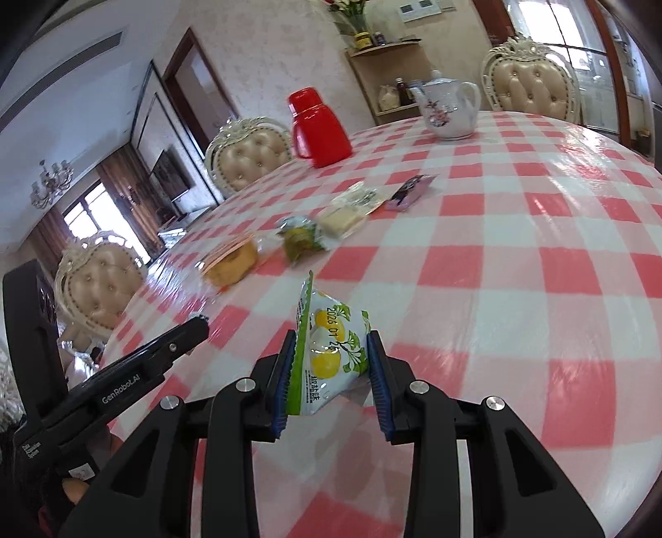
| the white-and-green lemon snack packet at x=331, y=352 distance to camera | 10.1 cm |
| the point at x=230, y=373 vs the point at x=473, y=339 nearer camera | The point at x=473, y=339 |
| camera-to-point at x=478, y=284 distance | 17.9 cm |
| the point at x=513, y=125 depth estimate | 44.1 cm |
